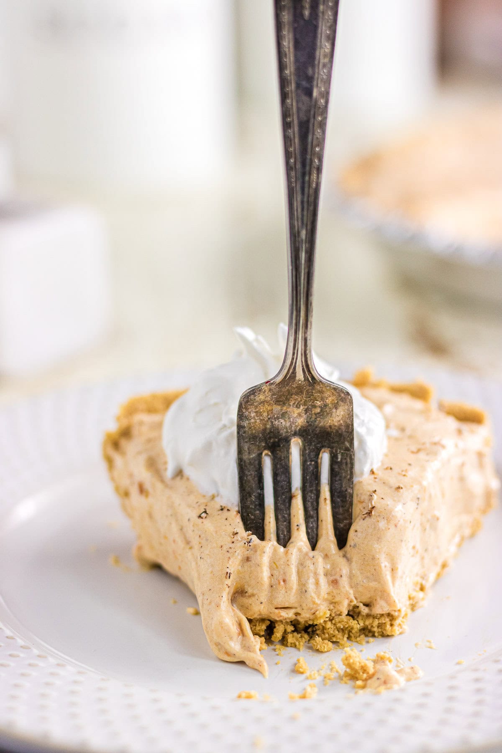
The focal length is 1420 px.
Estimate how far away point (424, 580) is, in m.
0.330
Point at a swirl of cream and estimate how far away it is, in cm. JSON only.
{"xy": [218, 415], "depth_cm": 32.9}
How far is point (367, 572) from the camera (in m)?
0.312
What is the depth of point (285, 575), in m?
0.310
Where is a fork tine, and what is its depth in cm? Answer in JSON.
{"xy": [282, 492], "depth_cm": 31.5}
